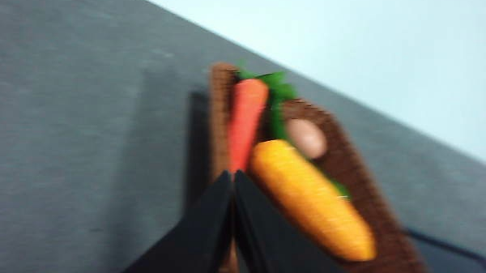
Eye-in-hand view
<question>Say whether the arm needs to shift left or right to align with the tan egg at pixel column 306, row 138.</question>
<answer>right</answer>
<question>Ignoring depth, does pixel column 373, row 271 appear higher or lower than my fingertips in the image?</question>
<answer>lower</answer>
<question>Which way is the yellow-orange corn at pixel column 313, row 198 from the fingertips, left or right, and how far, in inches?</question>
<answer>right 2.8 in</answer>
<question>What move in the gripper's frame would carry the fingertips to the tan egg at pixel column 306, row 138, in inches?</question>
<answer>right 3.5 in, down 5.5 in and forward 11.7 in</answer>
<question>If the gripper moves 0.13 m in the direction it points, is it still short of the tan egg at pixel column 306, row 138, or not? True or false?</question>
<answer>true</answer>
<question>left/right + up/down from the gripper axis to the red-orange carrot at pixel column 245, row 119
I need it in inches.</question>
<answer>right 0.5 in and down 3.7 in</answer>
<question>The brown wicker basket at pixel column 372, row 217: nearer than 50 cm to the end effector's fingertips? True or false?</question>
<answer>true</answer>
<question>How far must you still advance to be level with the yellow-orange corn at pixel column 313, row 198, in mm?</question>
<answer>~174 mm</answer>
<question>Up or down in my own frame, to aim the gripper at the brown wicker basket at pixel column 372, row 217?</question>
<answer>down</answer>
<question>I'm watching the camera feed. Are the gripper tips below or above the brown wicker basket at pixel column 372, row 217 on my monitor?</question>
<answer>above</answer>
